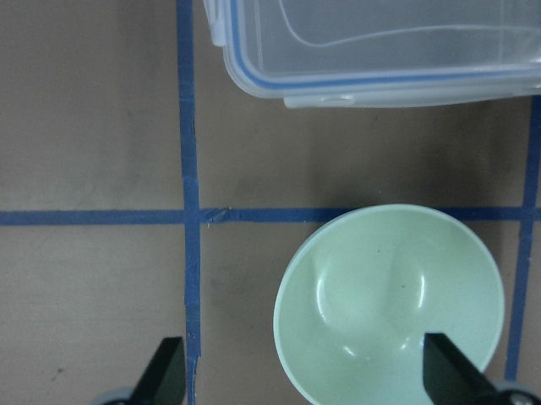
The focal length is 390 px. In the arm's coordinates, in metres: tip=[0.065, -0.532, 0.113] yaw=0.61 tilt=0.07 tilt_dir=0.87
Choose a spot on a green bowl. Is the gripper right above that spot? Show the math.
Green bowl: pixel (385, 274)
Going straight down, the gripper lands at: (285, 293)
Gap right in the picture ≈ 0.075 m
Gap up in the picture ≈ -0.006 m (measured parallel to the ground, though from here the point appears above the landing spot)
Picture right, in the arm's axes = (cos(yaw), sin(yaw)) = (cos(0.61), sin(0.61)) = (0.820, 0.573)
Picture up, in the arm's axes = (-sin(yaw), cos(yaw)) = (-0.573, 0.820)
Move = gap right × picture right + gap up × picture up = 0.075 × (0.820, 0.573) + (-0.006) × (-0.573, 0.820) = (0.065, 0.038) m
New position = tip + move = (0.065, -0.532) + (0.065, 0.038) = (0.130, -0.494) m
Length of the move = √(0.065² + 0.038²) = 0.075 m
Lined up (within 0.02 m)? 0.075 ≥ 0.02, so no
